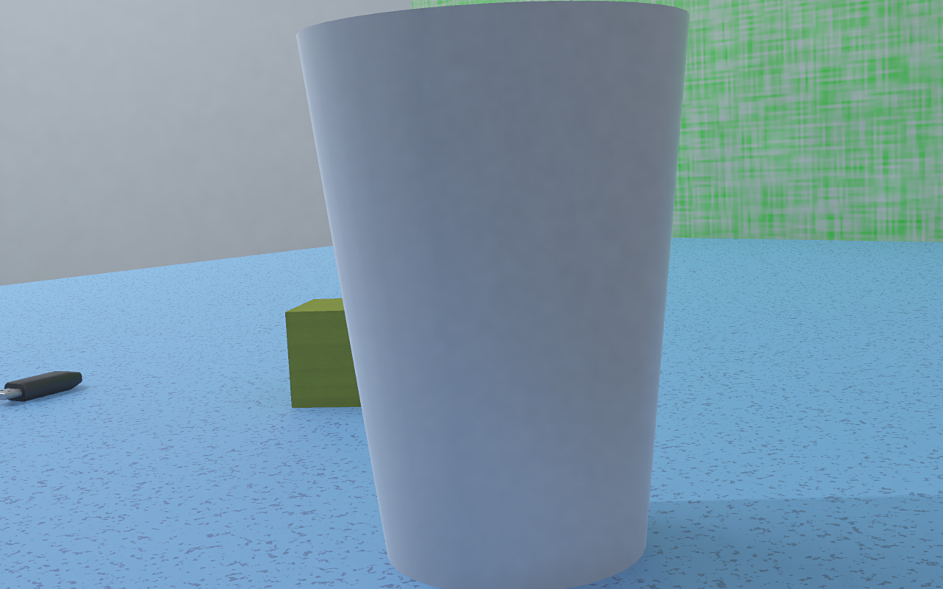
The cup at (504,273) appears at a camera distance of 192 millimeters.
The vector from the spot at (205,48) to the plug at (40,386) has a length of 2561 millimeters.
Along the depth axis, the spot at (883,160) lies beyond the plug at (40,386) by 427 millimeters.
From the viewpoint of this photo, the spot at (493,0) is 1068 millimeters away.
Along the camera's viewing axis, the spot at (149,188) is 2868 millimeters out.
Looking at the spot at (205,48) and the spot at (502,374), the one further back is the spot at (205,48).
